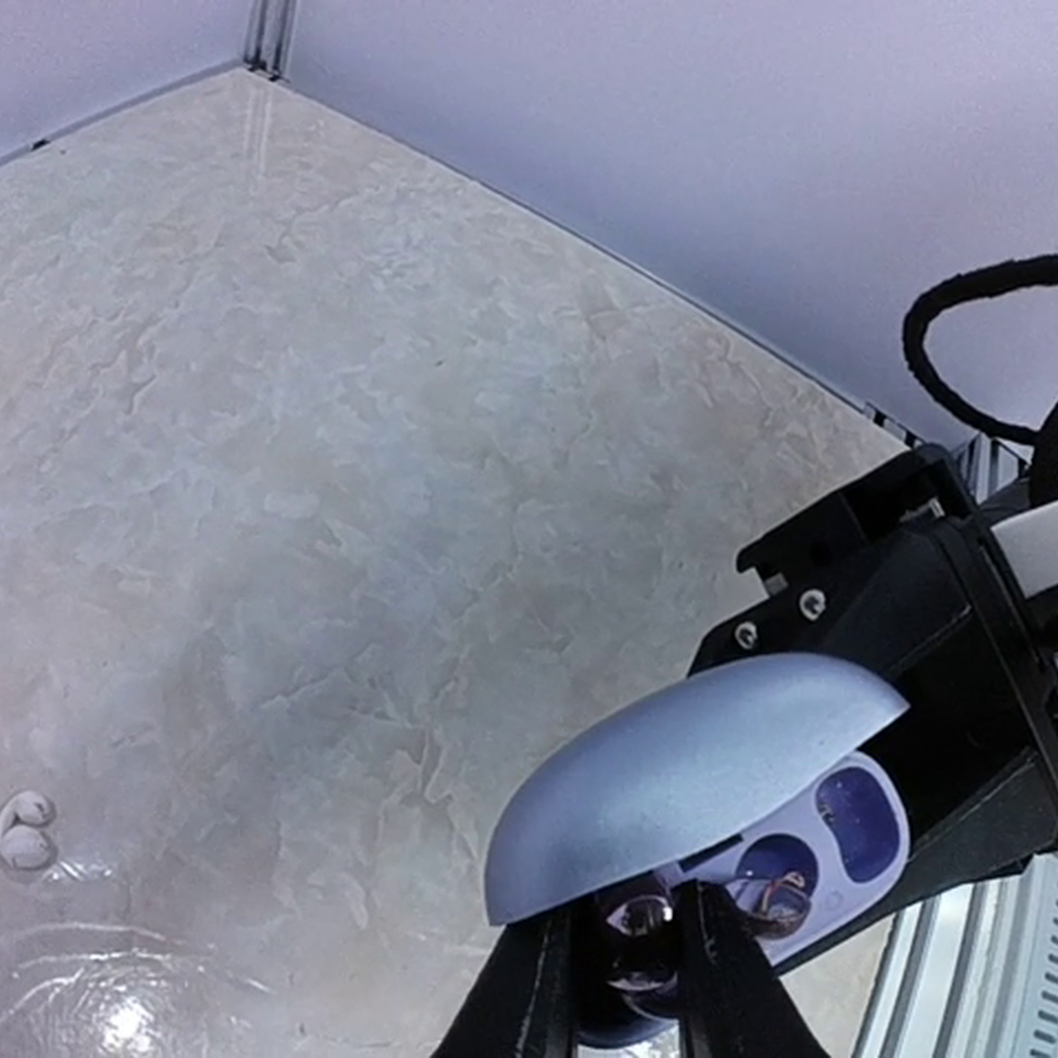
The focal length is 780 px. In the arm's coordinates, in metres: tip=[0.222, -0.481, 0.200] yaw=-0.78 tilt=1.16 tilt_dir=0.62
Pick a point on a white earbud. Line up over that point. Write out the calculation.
White earbud: pixel (27, 849)
Going straight down, the gripper lands at: (625, 915)
Offset right in the picture: about -0.149 m
Offset up in the picture: about 0.021 m
Picture right, in the arm's axes = (cos(yaw), sin(yaw)) = (cos(-0.78), sin(-0.78)) = (0.711, -0.703)
Picture up, in the arm's axes = (-sin(yaw), cos(yaw)) = (0.703, 0.711)
Move = offset right * picture right + offset up * picture up = -0.149 * (0.711, -0.703) + 0.021 * (0.703, 0.711) = (-0.091, 0.120) m
Target = tip + move = (0.222, -0.481) + (-0.091, 0.120) = (0.131, -0.361) m
Distance to move = sqrt((-0.091)^2 + 0.120^2) = 0.151 m
Lined up to begin with (within 0.02 m)? 0.151 >= 0.02, so no
